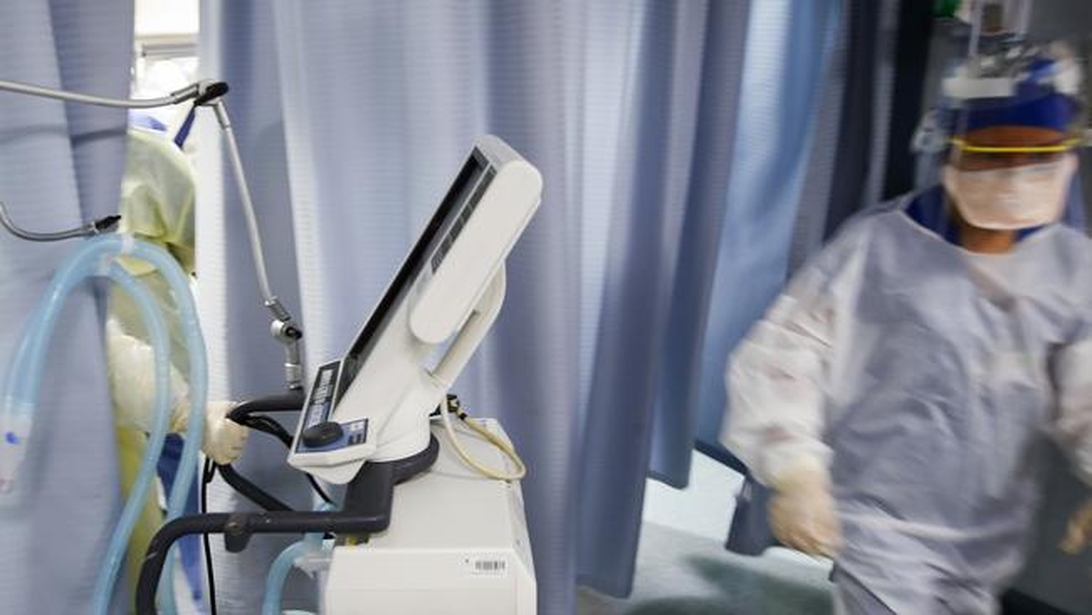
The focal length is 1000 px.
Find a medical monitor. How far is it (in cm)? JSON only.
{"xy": [420, 321], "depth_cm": 102.3}
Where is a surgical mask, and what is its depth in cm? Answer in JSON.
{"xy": [1012, 194], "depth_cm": 131.5}
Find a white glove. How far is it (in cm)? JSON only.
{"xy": [143, 390], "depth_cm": 127.2}
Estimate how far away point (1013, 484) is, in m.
1.393
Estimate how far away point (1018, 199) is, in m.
1.317
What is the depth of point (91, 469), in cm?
121.2
